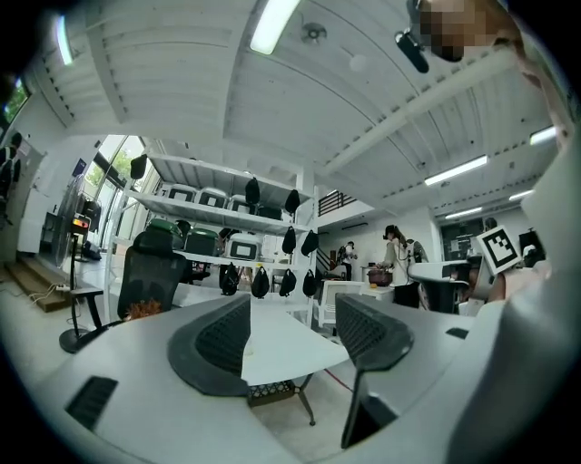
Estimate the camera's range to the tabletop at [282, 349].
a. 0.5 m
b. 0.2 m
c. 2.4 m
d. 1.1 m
a
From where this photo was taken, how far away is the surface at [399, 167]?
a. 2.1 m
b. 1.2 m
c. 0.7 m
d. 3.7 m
a
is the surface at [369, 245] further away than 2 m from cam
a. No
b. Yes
b
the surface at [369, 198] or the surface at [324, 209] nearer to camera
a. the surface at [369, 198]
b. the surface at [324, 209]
a
